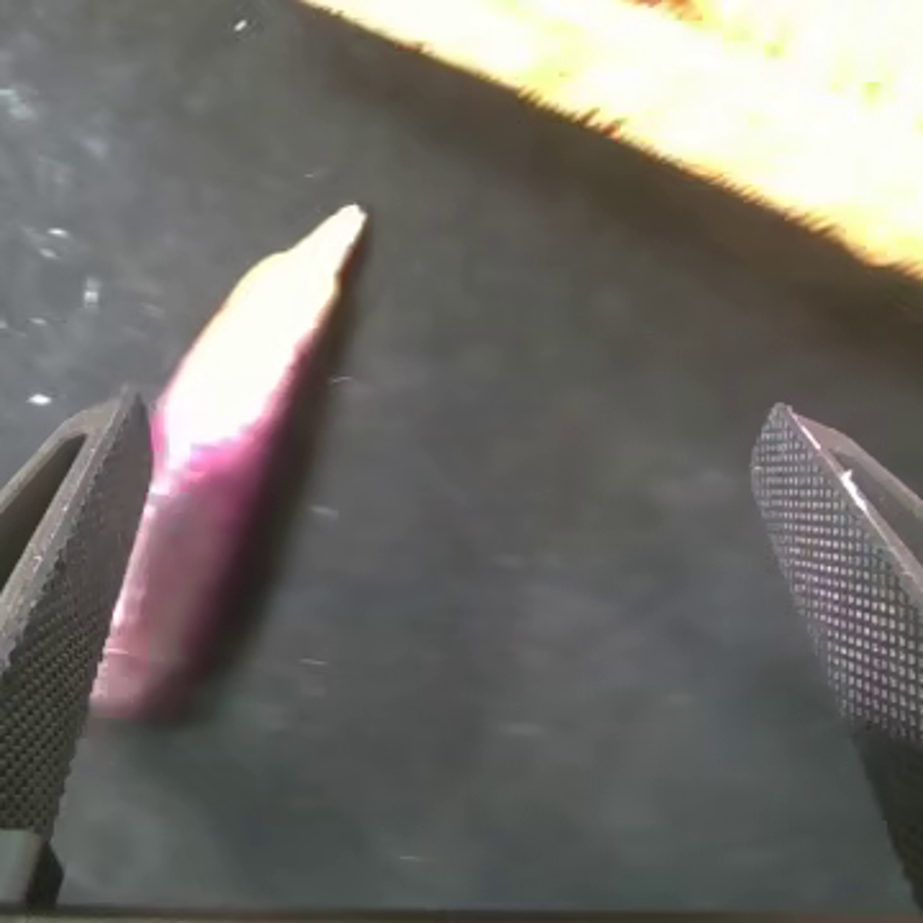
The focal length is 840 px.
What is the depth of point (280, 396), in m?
0.248
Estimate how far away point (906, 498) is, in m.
0.102
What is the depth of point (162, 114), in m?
0.269
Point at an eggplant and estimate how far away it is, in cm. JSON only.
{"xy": [216, 462], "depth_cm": 24.5}
